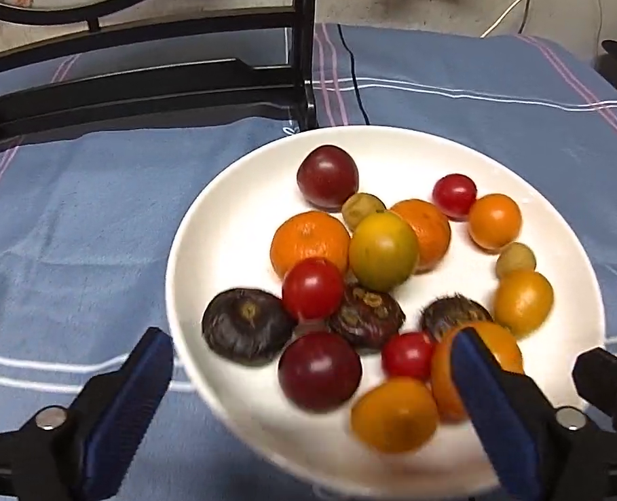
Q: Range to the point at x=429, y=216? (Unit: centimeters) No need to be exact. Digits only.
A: 24
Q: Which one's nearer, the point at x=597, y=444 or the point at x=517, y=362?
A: point at x=597, y=444
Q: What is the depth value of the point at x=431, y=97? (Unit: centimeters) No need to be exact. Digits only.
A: 41
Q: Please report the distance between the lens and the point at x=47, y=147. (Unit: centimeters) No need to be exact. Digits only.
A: 33
